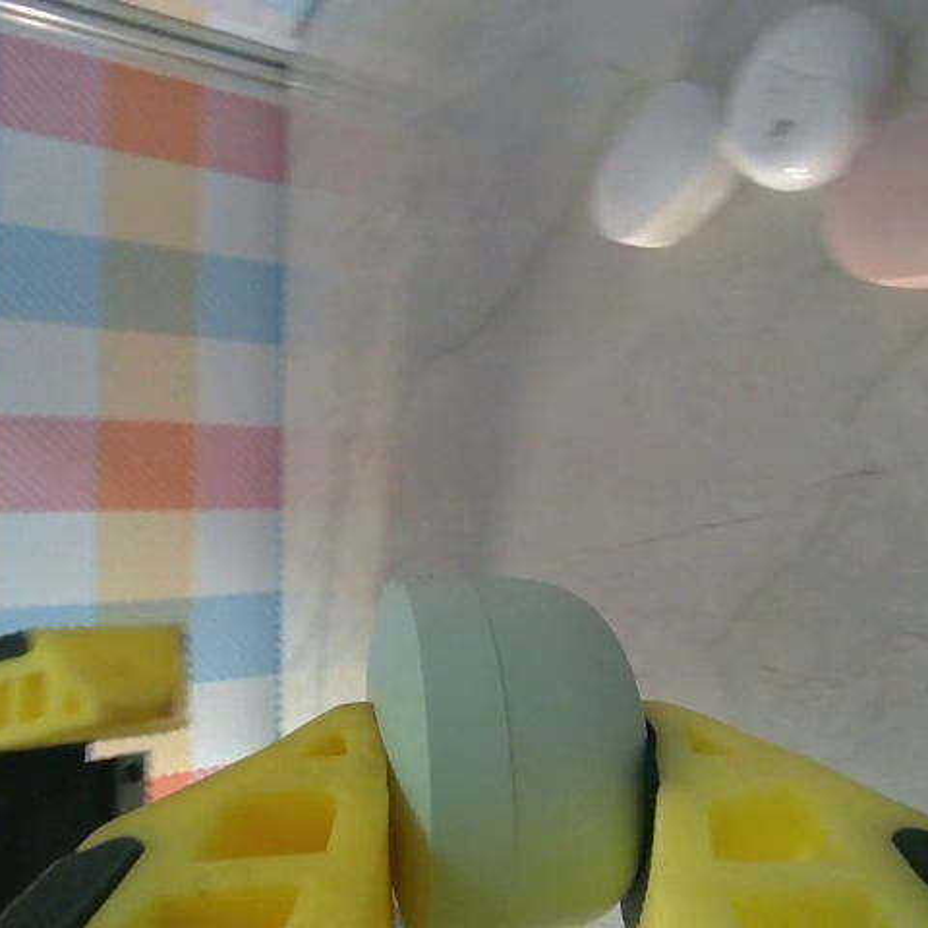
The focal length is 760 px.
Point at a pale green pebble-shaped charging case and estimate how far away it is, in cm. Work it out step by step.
Position in the image: (503, 695)
Edge pixels: (389, 756), (644, 749)
Size in pixels = √((644 − 389)² + (756 − 749)²) = 255 px
Real size ≈ 2.6 cm
Depth = focal length × real size / size in pixels = 760 × 2.6 / 255 = 7.7 cm
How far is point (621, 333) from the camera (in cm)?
30.8
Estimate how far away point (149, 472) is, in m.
0.742
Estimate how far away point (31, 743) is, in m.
0.166
